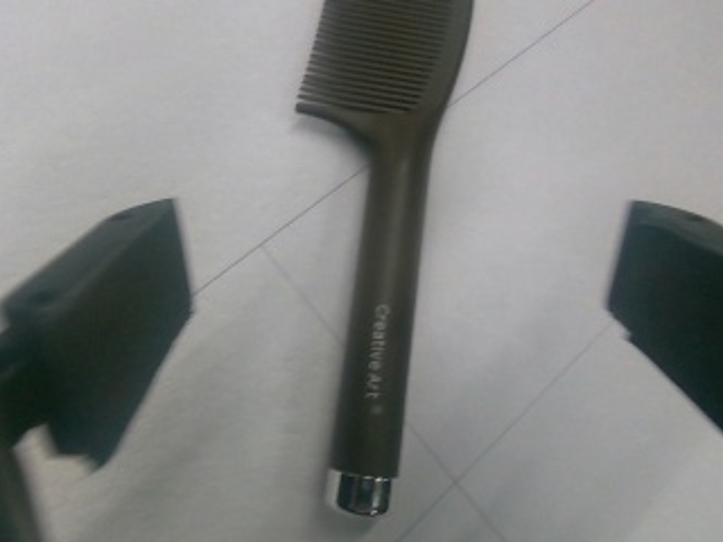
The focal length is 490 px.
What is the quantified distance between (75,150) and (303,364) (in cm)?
9.3

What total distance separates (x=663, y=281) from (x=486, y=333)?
0.249ft

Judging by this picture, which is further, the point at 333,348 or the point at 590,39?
the point at 590,39

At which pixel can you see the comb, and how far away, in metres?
[387,260], 0.141 metres

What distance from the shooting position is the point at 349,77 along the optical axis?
0.16 m

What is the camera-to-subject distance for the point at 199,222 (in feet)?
0.48

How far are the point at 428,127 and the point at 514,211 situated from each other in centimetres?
4.0

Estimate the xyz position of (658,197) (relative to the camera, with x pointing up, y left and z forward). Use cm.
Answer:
(2.6, -10.6, 17.2)

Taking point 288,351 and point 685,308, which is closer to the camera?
point 685,308

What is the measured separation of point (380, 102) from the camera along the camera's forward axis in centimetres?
15.5

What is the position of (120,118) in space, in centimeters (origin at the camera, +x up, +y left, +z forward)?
(4.7, 7.4, 14.9)

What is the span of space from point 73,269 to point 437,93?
4.88 inches

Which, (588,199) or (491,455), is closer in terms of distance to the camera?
(491,455)

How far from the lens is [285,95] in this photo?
0.16 meters

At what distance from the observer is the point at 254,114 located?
0.16 m

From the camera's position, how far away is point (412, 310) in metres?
0.14

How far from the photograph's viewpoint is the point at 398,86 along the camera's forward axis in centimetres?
15.7

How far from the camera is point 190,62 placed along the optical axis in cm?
15.6
